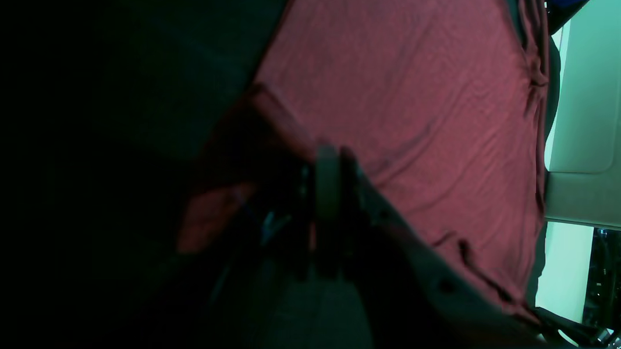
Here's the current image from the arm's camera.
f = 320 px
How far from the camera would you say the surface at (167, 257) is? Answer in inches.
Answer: Approx. 5.8 inches.
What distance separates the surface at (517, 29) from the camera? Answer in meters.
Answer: Approx. 0.480 meters.
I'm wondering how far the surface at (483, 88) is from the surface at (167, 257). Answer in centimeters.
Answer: Approx. 41.4 centimeters.
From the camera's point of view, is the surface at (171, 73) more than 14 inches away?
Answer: No.
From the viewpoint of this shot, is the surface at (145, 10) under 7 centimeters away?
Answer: No.
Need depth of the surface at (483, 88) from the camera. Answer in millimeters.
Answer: Approx. 402 millimeters.
